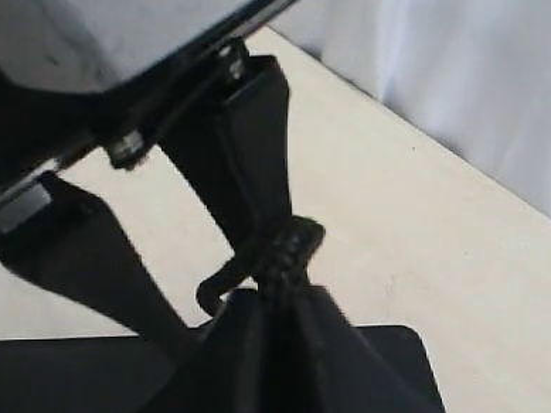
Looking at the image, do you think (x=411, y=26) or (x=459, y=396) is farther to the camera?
(x=411, y=26)

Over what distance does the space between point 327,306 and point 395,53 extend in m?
0.54

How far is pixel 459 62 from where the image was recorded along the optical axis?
1.861 ft

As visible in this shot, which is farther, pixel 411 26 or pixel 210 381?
pixel 411 26

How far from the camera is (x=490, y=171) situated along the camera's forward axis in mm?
602

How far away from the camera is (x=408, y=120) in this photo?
0.65 m

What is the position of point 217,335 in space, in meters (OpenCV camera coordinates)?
(-0.008, 0.018, 0.097)

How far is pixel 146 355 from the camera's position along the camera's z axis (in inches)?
14.39

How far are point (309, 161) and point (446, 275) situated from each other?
5.76 inches

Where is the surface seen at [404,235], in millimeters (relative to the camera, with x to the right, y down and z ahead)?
(98, 22, 537)

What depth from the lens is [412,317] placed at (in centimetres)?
48.6

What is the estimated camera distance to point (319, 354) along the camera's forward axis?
9.2cm

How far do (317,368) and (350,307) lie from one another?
15.86 inches

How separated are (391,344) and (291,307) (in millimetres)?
302

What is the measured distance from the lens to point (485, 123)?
581 mm

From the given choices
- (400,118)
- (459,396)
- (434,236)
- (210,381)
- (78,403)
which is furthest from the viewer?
(400,118)

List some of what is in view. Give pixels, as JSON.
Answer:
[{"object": "cord", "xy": [286, 248]}]

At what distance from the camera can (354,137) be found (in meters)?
0.61
